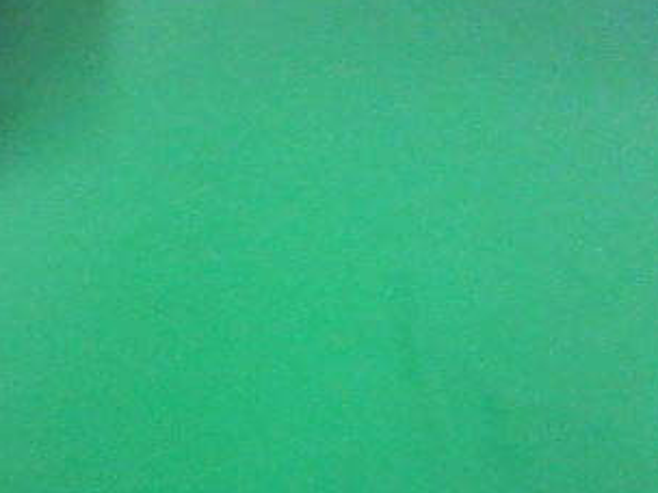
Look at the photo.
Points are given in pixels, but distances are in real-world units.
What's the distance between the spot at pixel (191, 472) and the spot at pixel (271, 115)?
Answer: 231 mm.
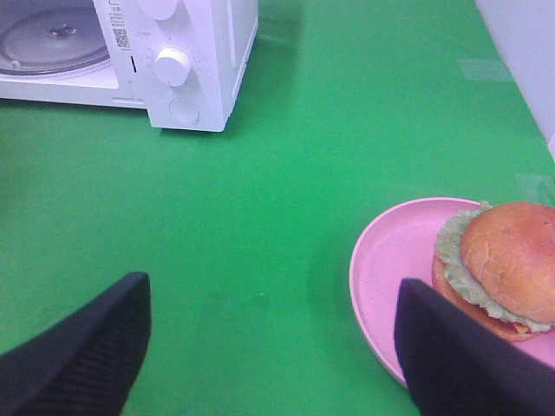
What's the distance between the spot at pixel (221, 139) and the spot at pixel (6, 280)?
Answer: 272 mm.
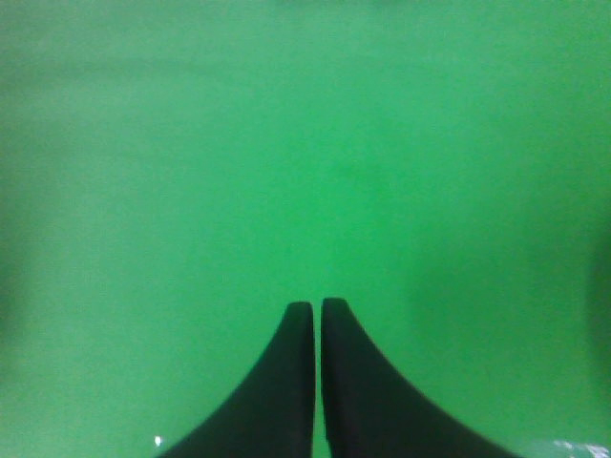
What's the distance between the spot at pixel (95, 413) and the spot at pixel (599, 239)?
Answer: 246 mm.
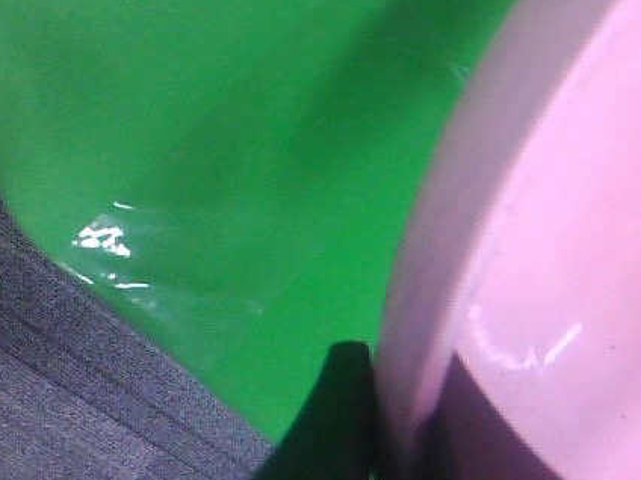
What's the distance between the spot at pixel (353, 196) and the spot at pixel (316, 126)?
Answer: 26 mm.
